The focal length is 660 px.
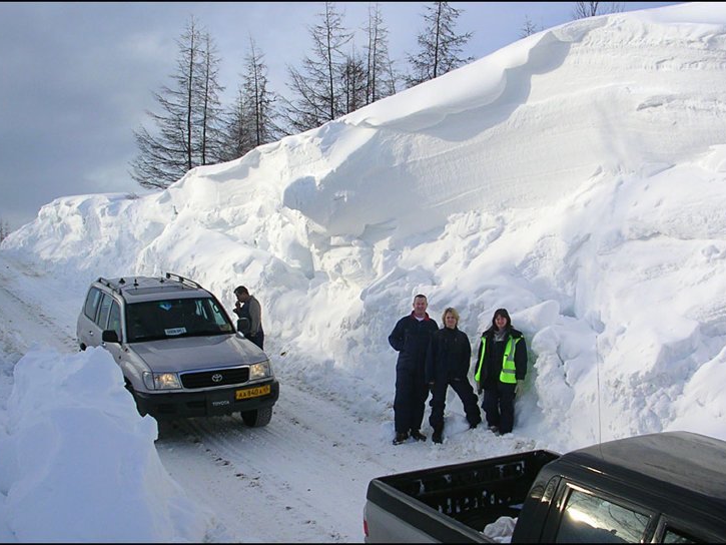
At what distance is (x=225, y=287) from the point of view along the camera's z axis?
16.6m

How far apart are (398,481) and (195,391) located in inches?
153

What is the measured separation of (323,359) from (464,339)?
3.78m

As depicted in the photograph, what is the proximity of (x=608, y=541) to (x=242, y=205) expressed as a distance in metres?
17.2

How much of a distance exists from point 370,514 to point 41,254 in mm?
29989

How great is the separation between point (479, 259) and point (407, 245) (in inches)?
91.6

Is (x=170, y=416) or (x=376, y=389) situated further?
(x=376, y=389)

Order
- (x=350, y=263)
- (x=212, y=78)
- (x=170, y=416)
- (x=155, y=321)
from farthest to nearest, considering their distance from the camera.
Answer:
1. (x=212, y=78)
2. (x=350, y=263)
3. (x=155, y=321)
4. (x=170, y=416)

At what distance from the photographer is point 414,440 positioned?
8.02 m

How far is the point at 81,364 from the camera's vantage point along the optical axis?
18.5 ft

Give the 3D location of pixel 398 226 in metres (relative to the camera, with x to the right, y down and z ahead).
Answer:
(0.68, -0.88, 12.77)

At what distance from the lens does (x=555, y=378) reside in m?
7.64

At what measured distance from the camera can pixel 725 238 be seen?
7172mm

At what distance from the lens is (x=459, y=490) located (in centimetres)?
458

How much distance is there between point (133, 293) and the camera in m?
9.59

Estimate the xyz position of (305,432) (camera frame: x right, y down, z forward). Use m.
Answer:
(-0.71, 2.00, 8.27)

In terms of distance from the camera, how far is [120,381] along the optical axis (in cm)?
566

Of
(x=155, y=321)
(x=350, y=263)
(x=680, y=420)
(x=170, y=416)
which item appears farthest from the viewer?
(x=350, y=263)

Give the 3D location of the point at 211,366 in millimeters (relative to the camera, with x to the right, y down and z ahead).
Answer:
(-1795, 1112, 7852)

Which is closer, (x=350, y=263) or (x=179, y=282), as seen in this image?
(x=179, y=282)

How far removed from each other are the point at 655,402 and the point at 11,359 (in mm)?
8953

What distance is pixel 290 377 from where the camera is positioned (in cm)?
1099

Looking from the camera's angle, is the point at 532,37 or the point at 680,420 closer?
the point at 680,420
